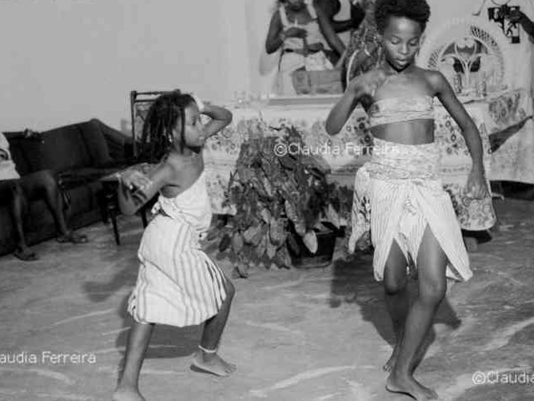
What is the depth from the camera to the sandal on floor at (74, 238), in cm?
754.3
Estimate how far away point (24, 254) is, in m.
7.11
